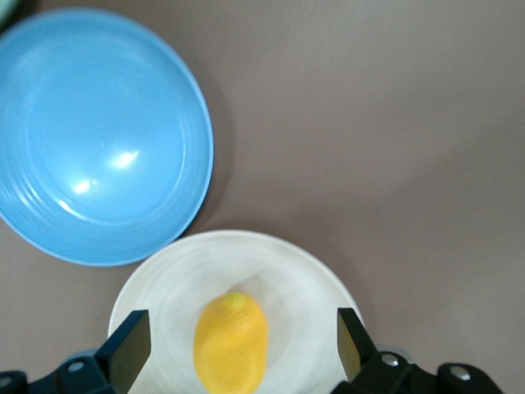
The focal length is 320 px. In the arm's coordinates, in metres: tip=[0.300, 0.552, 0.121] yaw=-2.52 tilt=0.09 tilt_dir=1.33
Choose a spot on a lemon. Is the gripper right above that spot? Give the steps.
Lemon: at (231, 341)
Where the gripper would land: (258, 248)
Offset right in the image ≈ -0.019 m
Offset up in the image ≈ -0.061 m
Image right, in the arm's axes = (cos(yaw), sin(yaw)) = (cos(-2.52), sin(-2.52)) = (-0.813, -0.582)
Image up, in the arm's axes = (-sin(yaw), cos(yaw)) = (0.582, -0.813)
Move = offset right * image right + offset up * image up = -0.019 * (-0.813, -0.582) + (-0.061) * (0.582, -0.813) = (-0.020, 0.061) m
Goal = tip + move = (0.300, 0.552) + (-0.020, 0.061) = (0.280, 0.613) m
Distance to move = sqrt((-0.020)^2 + 0.061^2) = 0.064 m
Lined up (within 0.02 m)? 0.064 >= 0.02, so no
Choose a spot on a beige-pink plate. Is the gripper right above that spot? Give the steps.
Beige-pink plate: at (303, 271)
Where the gripper would land: (258, 248)
Offset right in the image ≈ 0.038 m
Offset up in the image ≈ -0.021 m
Image right, in the arm's axes = (cos(yaw), sin(yaw)) = (cos(-2.52), sin(-2.52)) = (-0.813, -0.582)
Image up, in the arm's axes = (-sin(yaw), cos(yaw)) = (0.582, -0.813)
Move = offset right * image right + offset up * image up = 0.038 * (-0.813, -0.582) + (-0.021) * (0.582, -0.813) = (-0.043, -0.005) m
Goal = tip + move = (0.300, 0.552) + (-0.043, -0.005) = (0.257, 0.547) m
Distance to move = sqrt((-0.043)^2 + (-0.005)^2) = 0.043 m
Lined up (within 0.02 m)? 0.043 >= 0.02, so no
